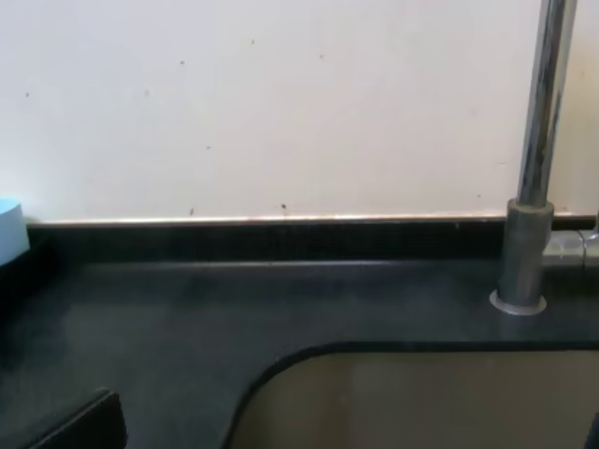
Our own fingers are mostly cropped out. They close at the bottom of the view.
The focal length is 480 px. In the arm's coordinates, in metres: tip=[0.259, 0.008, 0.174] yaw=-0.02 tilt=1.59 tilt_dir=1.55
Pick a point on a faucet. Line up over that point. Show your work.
Faucet: pixel (538, 153)
Where the gripper would land: below the image
Error right in the image ≈ 0.137 m
Error up in the image ≈ 0.305 m
Image right, in the arm's axes = (cos(yaw), sin(yaw)) = (cos(-0.02), sin(-0.02)) = (1.000, -0.020)
Image up, in the arm's axes = (-sin(yaw), cos(yaw)) = (0.020, 1.000)
Move = error right × image right + error up × image up = 0.137 × (1.000, -0.020) + 0.305 × (0.020, 1.000) = (0.143, 0.302) m
Target = tip + move = (0.259, 0.008) + (0.143, 0.302) = (0.402, 0.310) m
Length of the move = √(0.143² + 0.302²) = 0.334 m
Lined up before the move (within 0.02 m)? 0.334 ≥ 0.02, so no
